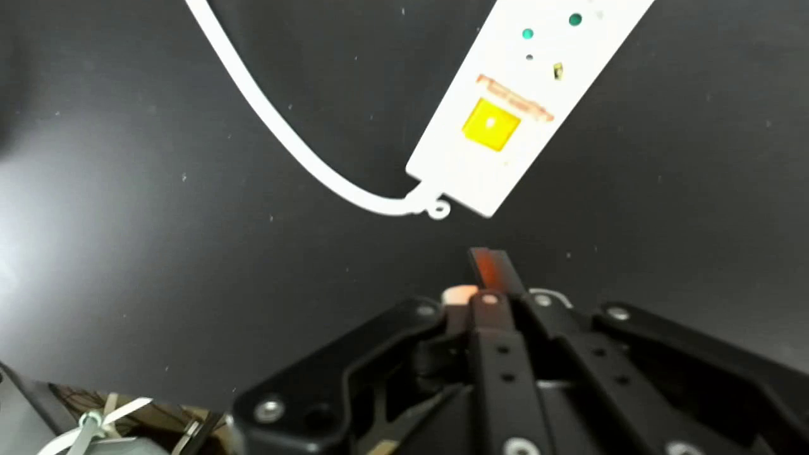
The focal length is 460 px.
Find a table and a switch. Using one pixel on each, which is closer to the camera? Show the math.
Table: at (252, 284), depth ~ 35.3 cm
Switch: at (492, 125), depth ~ 22.2 cm
Depths: 22.2 < 35.3
Closer to the camera: switch
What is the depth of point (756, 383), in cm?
9.4
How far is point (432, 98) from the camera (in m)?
0.243
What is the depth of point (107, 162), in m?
0.326
